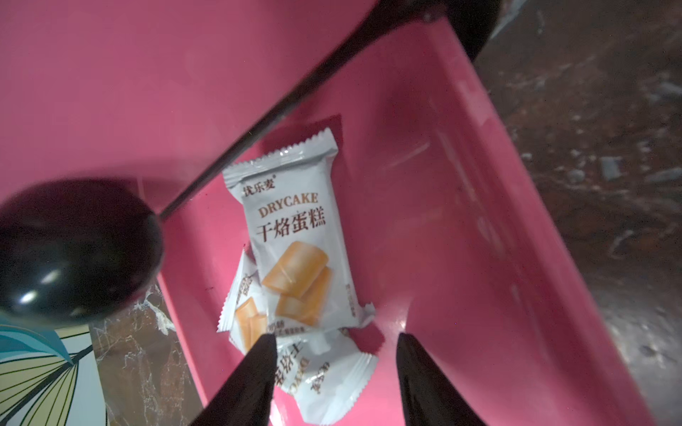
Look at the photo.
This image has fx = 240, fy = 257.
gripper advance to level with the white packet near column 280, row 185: 3.3 cm.
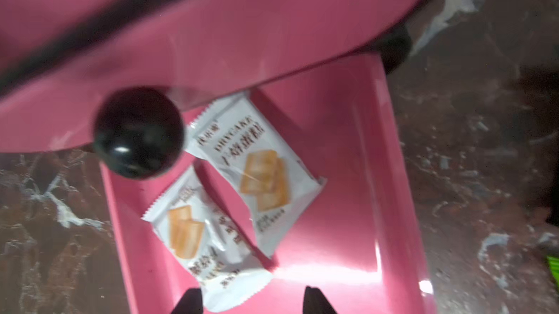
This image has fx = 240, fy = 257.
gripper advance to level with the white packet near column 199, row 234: 5.5 cm.
